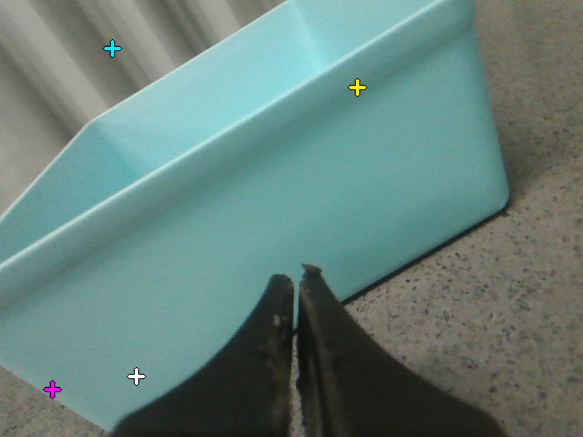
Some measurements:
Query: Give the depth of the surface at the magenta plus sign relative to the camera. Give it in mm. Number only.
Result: 187
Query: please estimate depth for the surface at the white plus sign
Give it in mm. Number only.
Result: 194
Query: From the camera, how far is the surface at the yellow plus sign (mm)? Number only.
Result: 157
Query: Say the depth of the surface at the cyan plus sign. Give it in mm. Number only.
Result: 583
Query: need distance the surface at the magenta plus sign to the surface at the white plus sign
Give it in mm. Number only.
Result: 33
